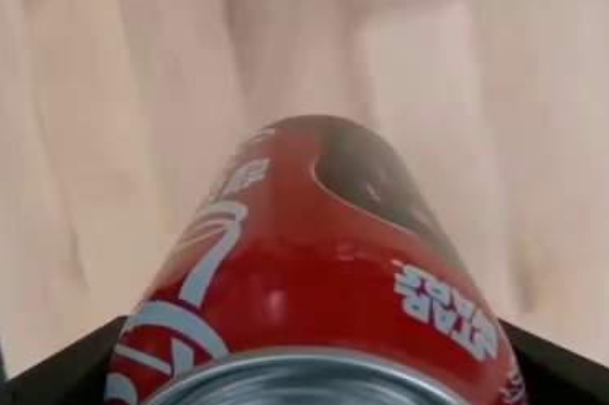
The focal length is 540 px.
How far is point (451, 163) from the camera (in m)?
0.20
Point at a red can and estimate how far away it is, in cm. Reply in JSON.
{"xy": [315, 339], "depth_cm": 6.3}
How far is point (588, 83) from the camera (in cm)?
18.9
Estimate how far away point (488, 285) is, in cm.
20.5
